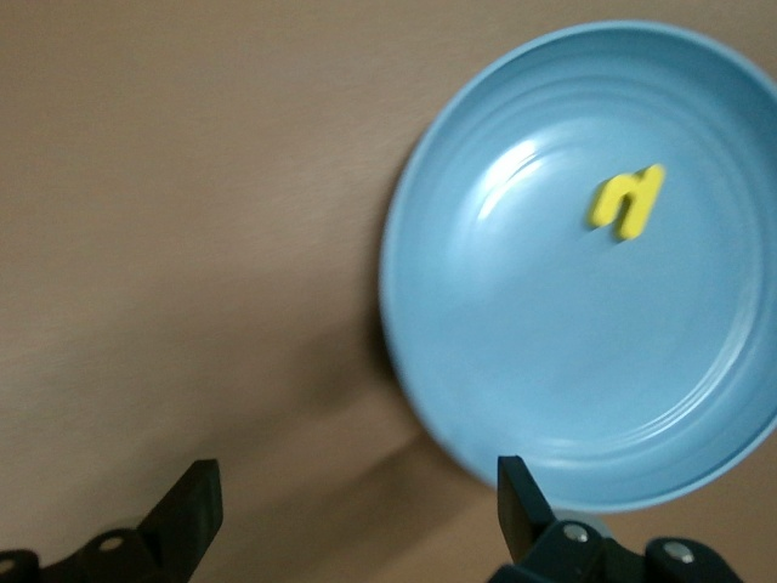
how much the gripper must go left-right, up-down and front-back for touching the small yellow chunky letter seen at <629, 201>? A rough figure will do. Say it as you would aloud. eleven centimetres to the right, nine centimetres up and five centimetres forward
